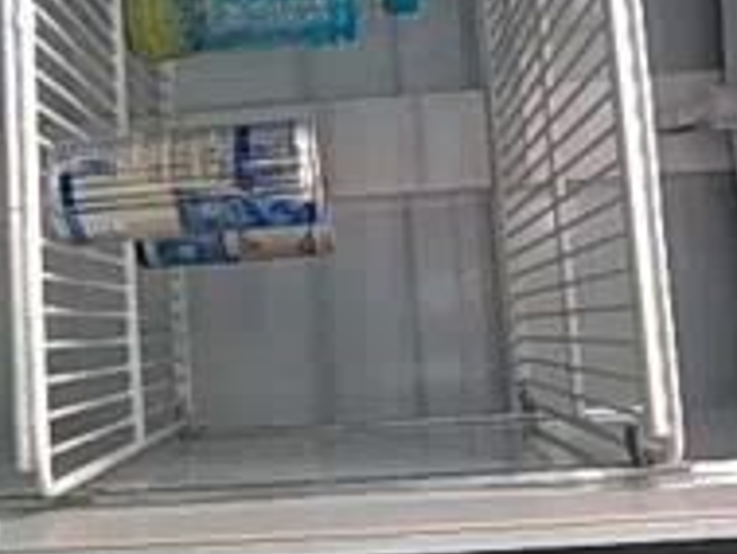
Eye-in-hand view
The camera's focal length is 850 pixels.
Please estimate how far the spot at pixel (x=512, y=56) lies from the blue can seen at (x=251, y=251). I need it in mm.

252 mm

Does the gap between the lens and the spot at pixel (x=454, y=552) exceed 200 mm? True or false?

true

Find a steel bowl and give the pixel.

can't see any steel bowl

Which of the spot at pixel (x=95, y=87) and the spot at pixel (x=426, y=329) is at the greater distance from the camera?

the spot at pixel (x=426, y=329)

